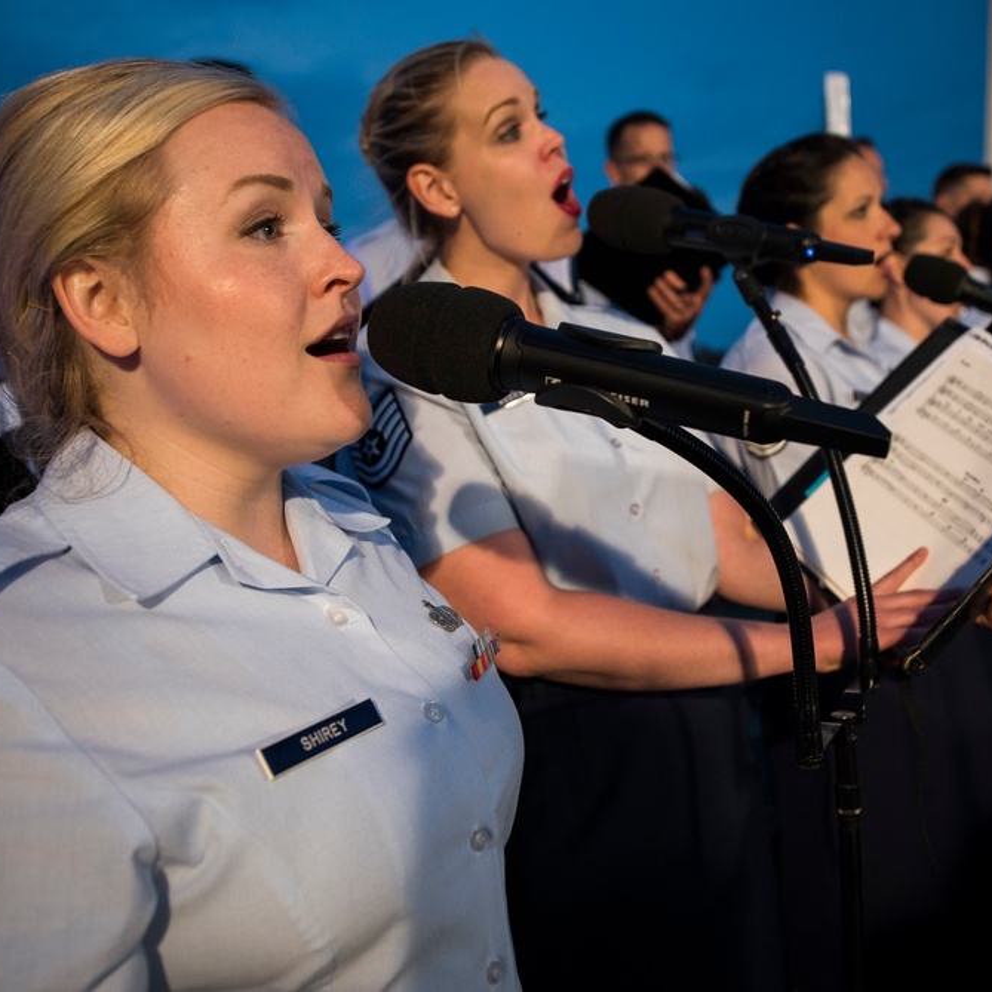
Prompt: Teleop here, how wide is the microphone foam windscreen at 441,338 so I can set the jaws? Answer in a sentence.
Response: From the image, the width of the microphone foam windscreen at 441,338 is estimated at 5.9 centimetres.

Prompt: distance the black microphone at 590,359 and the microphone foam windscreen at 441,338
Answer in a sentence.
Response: The straight-line distance between the black microphone at 590,359 and the microphone foam windscreen at 441,338 is 9.4 centimetres.

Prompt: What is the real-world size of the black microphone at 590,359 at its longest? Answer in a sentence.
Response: The overall length of the black microphone at 590,359 works out to 27.0 centimetres.

